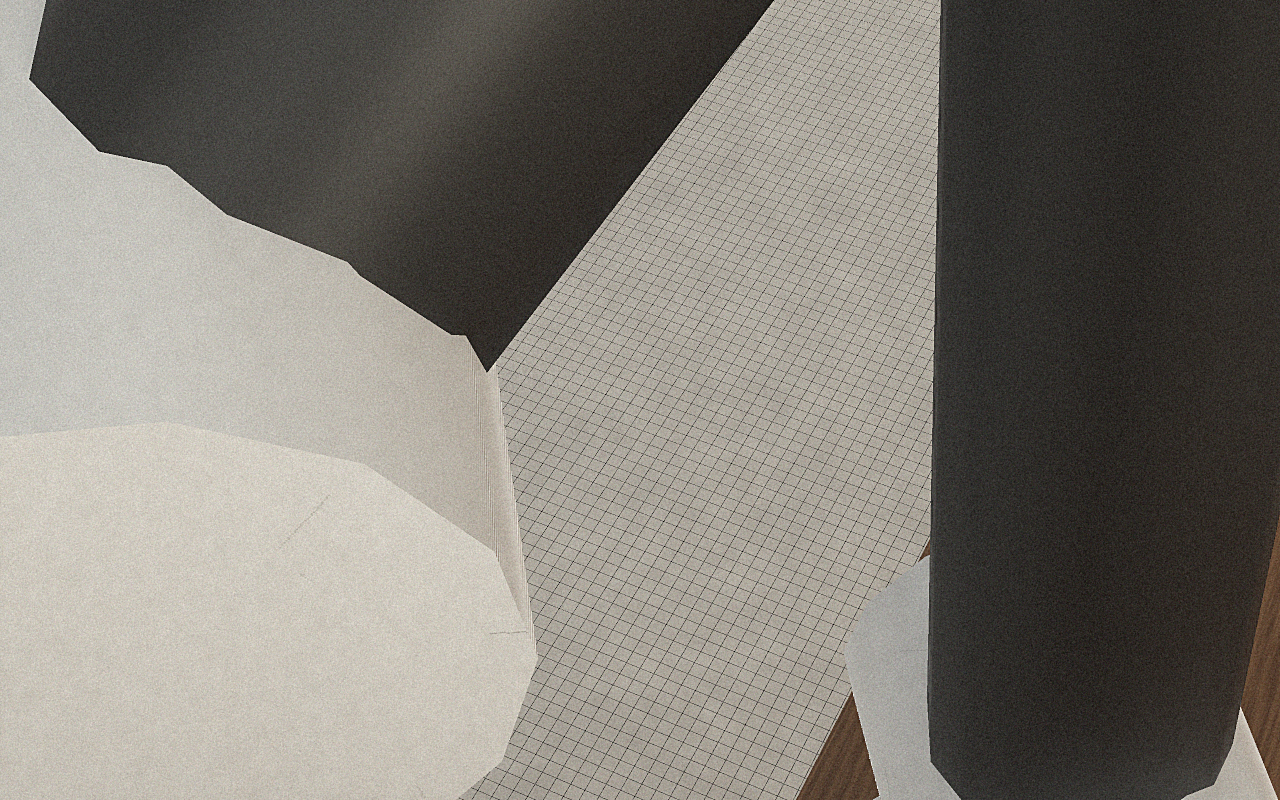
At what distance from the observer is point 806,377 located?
171.3 cm

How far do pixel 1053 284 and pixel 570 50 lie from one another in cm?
15.8

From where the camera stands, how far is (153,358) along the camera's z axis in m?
0.233

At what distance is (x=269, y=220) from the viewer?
0.255 meters

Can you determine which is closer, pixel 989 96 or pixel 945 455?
pixel 989 96

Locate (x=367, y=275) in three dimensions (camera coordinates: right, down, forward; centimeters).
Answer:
(-3.2, -1.5, 25.9)

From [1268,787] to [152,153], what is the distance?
1.252 ft

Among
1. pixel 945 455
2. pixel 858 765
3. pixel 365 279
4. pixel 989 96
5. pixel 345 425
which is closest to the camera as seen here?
pixel 345 425

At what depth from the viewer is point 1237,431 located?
41.7 cm

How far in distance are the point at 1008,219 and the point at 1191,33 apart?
0.056 m

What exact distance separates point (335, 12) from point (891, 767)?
359 millimetres

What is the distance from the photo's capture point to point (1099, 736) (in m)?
0.486

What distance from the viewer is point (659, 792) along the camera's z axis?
1.453m

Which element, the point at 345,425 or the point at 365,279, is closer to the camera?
the point at 345,425

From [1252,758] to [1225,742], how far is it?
0.034 m

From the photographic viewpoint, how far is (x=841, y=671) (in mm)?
1522

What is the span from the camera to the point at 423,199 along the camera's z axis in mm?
257

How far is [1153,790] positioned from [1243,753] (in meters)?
0.048

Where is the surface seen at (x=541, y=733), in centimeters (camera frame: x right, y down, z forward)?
(-6.6, 22.4, 148.4)

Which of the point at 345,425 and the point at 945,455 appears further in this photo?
the point at 945,455

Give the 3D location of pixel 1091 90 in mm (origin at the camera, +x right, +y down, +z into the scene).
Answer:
(73, -50, 354)

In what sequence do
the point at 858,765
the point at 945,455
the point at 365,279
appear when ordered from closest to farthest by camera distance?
1. the point at 365,279
2. the point at 945,455
3. the point at 858,765

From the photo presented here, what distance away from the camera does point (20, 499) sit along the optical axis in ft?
0.763
